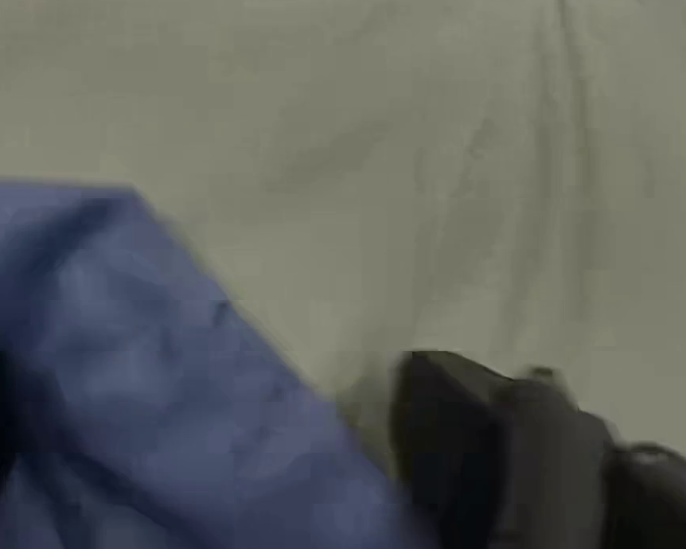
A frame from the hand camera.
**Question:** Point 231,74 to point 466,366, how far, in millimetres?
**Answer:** Approximately 120 mm.

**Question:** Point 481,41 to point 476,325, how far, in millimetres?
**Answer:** Approximately 137 mm.

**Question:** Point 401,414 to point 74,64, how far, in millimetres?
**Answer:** Approximately 147 mm.

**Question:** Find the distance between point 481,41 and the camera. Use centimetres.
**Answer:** Approximately 19.0 cm.

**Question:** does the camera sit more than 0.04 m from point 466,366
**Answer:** Yes.

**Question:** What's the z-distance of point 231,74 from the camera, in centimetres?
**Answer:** Approximately 14.1 cm.

